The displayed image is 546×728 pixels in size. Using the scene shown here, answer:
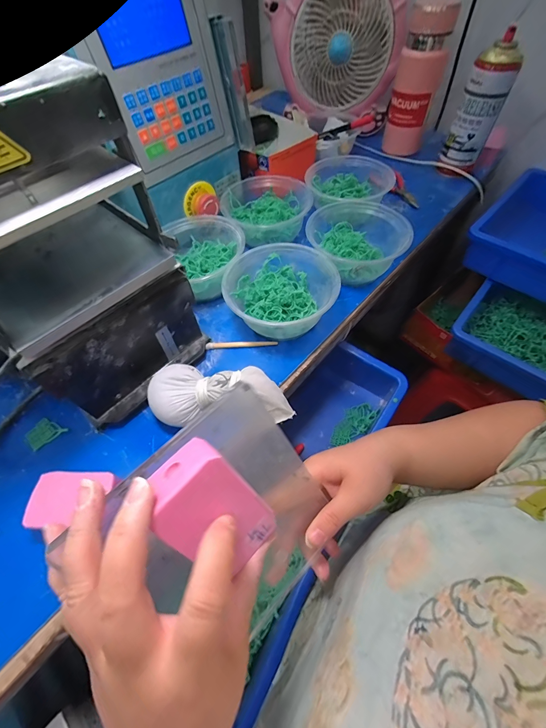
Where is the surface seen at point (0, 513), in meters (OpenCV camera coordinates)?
(-0.262, 0.143, 0.297)

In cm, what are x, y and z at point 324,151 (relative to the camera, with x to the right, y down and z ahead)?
(9.8, -40.4, 58.8)

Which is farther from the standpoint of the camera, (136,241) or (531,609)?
(136,241)

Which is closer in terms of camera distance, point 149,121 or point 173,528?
point 173,528

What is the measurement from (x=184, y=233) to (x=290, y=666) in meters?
0.50

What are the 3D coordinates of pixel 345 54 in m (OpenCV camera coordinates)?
(0.133, -0.567, 0.565)

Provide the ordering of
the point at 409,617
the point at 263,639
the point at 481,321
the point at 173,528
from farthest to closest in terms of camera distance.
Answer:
the point at 481,321 > the point at 263,639 > the point at 409,617 > the point at 173,528

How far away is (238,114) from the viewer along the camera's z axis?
17.44 inches

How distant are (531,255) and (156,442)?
61.3cm

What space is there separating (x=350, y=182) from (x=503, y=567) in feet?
1.70

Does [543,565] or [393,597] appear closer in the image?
[543,565]

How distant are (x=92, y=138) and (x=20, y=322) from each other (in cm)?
13.7

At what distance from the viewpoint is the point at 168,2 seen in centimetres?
32.0

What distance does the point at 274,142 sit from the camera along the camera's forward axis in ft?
1.97

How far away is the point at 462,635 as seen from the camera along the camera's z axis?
0.544 feet

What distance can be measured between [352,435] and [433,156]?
20.94 inches

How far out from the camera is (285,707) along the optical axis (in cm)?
21.5

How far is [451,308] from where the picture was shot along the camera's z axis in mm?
719

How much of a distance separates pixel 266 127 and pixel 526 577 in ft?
2.33

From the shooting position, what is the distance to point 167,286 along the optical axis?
11.60 inches

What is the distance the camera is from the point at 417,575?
196 mm

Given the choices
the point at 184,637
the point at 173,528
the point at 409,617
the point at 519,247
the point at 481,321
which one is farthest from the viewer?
the point at 481,321

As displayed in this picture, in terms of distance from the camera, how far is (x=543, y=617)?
0.494ft
